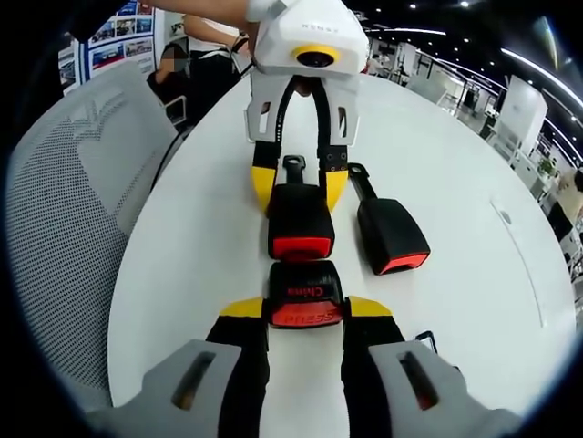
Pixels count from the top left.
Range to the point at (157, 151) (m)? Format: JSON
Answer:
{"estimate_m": 0.247}
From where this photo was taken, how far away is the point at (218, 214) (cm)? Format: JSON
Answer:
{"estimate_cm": 18.3}
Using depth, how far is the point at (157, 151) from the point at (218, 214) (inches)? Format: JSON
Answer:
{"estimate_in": 7.8}
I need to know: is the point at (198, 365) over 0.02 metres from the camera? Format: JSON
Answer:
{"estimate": true}
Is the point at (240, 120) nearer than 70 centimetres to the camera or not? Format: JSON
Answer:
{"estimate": true}
